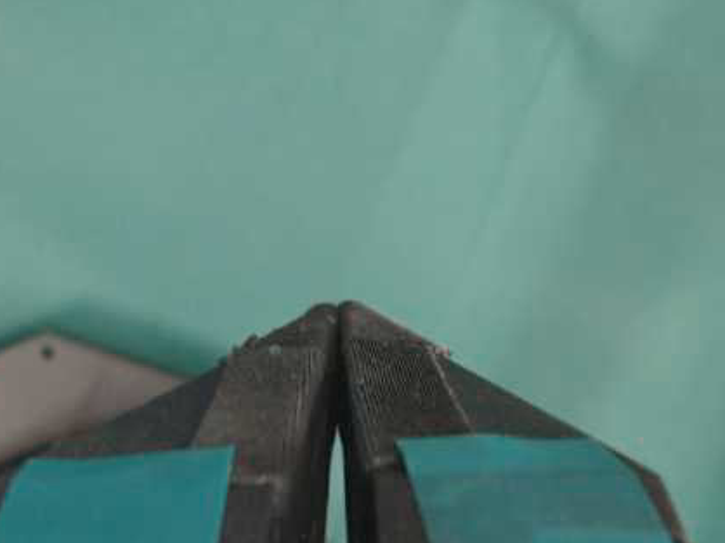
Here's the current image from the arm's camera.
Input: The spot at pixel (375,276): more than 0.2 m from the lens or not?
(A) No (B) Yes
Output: B
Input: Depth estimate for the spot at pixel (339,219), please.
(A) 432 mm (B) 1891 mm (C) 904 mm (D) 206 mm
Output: A
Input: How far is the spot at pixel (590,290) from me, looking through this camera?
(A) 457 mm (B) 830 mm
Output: A
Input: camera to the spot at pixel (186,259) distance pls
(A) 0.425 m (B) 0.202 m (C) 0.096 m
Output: A
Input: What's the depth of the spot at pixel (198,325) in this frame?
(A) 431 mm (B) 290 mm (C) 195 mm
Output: A
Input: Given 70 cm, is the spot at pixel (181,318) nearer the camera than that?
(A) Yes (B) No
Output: A
